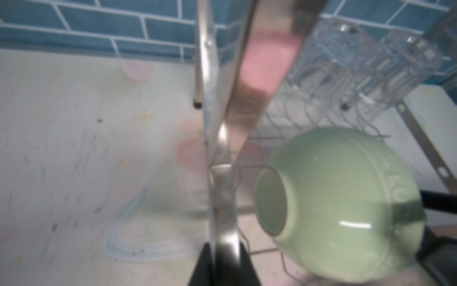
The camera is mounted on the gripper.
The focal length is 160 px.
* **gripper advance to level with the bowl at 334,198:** 0.3 inches
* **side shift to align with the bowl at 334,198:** Right by 2.5 inches
